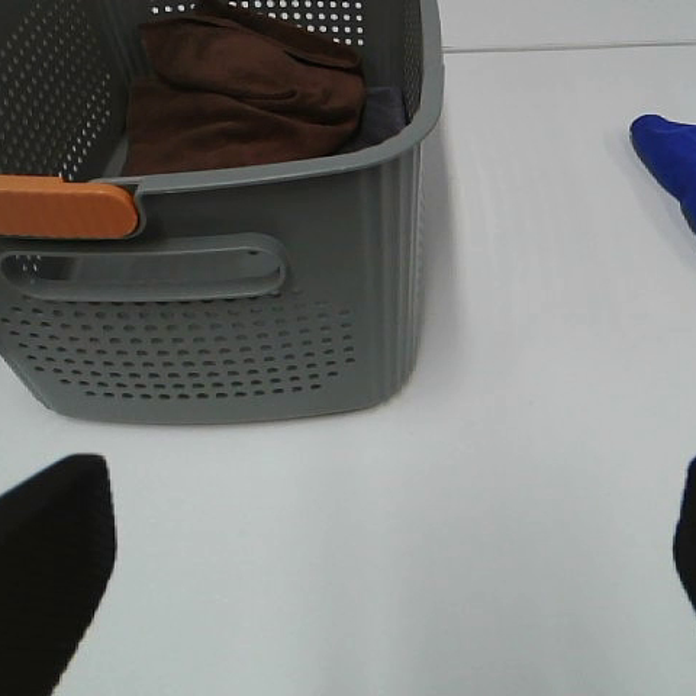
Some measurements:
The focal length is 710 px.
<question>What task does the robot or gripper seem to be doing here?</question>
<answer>It seems to be sorting or moving cloth items into or out of a container.</answer>
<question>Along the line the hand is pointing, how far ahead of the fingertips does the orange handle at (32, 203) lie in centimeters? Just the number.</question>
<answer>16</answer>
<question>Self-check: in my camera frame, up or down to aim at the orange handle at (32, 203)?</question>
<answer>up</answer>
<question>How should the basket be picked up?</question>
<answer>Lift it by its handles</answer>
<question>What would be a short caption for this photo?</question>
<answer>Laundry basket on a white surface</answer>
